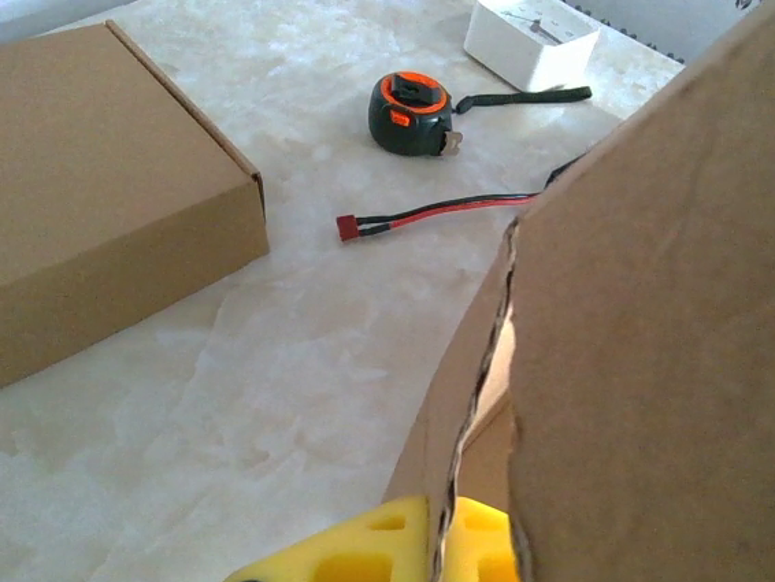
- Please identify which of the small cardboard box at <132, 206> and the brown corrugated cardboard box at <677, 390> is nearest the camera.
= brown corrugated cardboard box
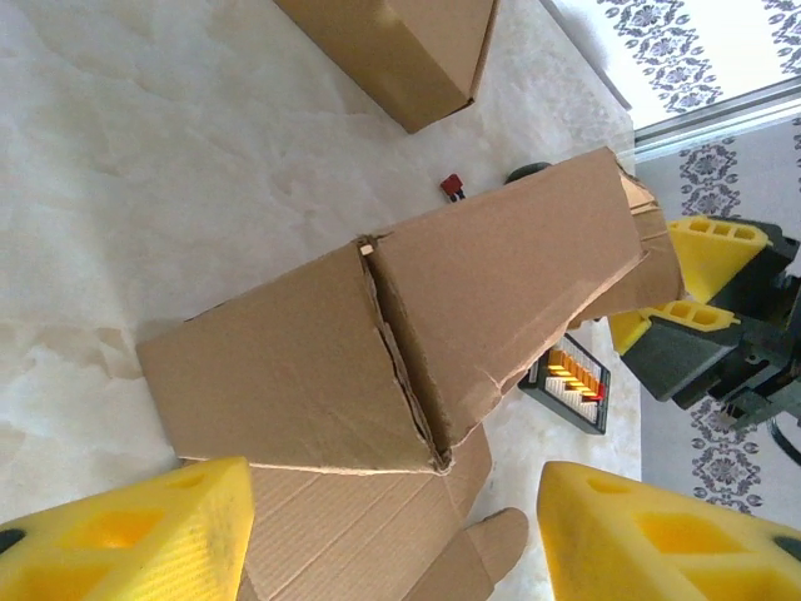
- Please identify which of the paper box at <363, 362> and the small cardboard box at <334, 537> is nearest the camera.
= paper box
